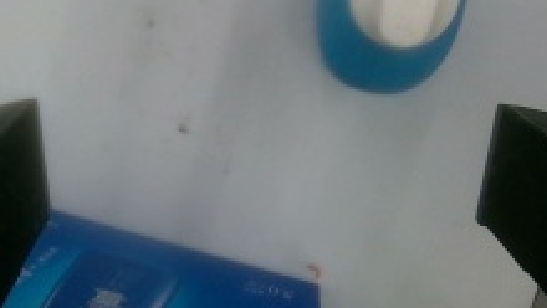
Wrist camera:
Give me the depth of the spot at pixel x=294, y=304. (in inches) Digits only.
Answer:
14.2
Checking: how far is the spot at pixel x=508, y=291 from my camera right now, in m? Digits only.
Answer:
0.390
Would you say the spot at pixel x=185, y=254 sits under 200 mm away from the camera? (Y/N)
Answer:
N
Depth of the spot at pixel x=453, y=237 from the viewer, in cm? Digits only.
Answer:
38.3
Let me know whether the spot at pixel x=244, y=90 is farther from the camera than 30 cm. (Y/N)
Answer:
Y
